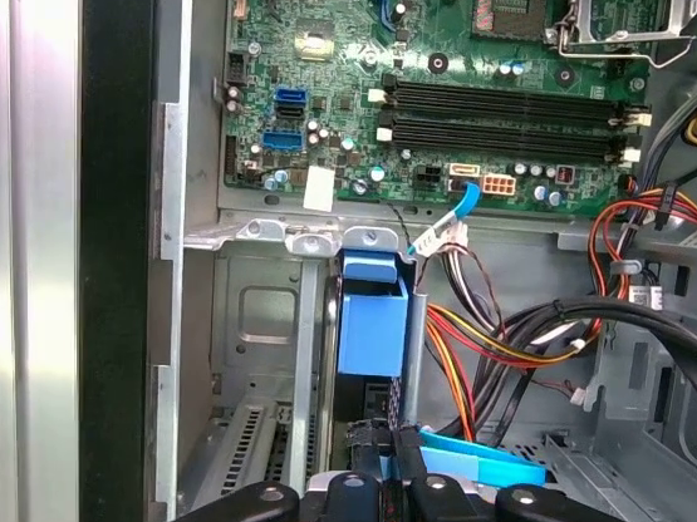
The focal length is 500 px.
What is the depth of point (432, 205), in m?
0.311
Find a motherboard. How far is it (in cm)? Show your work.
Position in the image: (410, 77)
Opposite edges: (227, 67), (644, 92)
Span in the image = √((644 − 227)² + (92 − 67)²) = 418 px
Actual span ≈ 25.2 cm
Distance from the camera = focal length × actual span ÷ span in the image = 500 × 25.2 ÷ 418 = 30.1 cm
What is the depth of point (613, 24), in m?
0.294
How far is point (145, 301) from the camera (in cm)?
14.4
